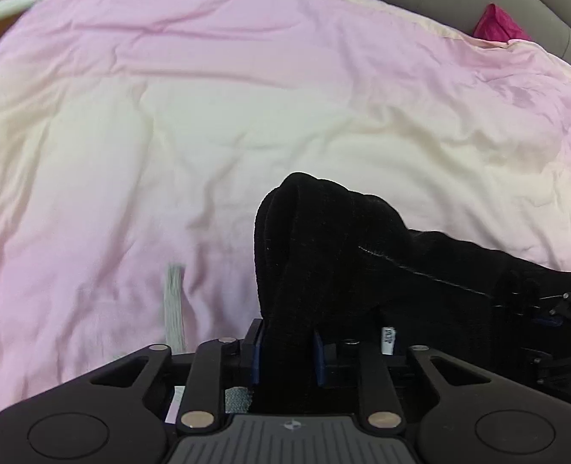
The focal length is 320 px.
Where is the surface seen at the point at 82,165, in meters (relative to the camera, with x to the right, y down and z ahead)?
(-0.192, -0.066, 0.251)

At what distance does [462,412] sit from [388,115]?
0.371m

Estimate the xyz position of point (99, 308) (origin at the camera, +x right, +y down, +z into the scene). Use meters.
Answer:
(-0.144, 0.057, 0.209)

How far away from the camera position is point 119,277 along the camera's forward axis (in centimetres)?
22.4

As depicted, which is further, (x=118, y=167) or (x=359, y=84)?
(x=359, y=84)

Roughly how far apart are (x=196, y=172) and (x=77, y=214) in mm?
116

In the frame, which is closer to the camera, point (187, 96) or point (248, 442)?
point (248, 442)

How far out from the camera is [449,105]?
1.215ft

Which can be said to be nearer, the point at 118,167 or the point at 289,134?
the point at 118,167

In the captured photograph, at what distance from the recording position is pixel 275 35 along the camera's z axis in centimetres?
38.7

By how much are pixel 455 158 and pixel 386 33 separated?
0.877ft

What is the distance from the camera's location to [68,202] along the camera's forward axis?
0.766 feet

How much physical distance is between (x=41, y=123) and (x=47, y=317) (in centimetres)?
20.8

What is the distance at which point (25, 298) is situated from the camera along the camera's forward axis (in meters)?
0.187

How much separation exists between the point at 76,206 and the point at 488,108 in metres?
0.532

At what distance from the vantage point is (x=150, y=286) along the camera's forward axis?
226 millimetres

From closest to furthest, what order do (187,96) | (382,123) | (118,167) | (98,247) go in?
(98,247) < (118,167) < (187,96) < (382,123)

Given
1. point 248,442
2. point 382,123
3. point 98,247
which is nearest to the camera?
point 248,442

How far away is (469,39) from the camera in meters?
0.549

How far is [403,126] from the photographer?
360mm

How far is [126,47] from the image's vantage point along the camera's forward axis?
1.045 ft

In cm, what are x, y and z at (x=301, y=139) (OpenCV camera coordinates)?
(1.6, -9.6, 32.0)

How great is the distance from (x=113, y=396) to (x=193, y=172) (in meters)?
0.240
